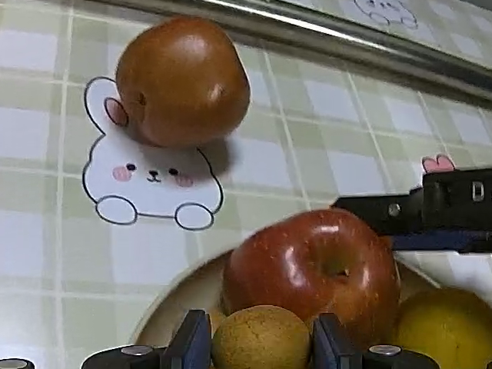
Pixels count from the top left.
Which is horizontally closer to the left edge of the image, the yellow lemon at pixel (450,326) or the brown round fruit at pixel (181,79)?
the brown round fruit

If this photo were flipped vertically, top to bottom, would the red apple be on the right or left side of the yellow lemon?
left

A curtain drawn across the picture starting from the right side would cover which first, the red apple or the brown round fruit at pixel (181,79)?
the red apple

In a y-up frame laid over the photo, is the y component of the offset vector from the yellow lemon toward the red apple negative or positive?
positive

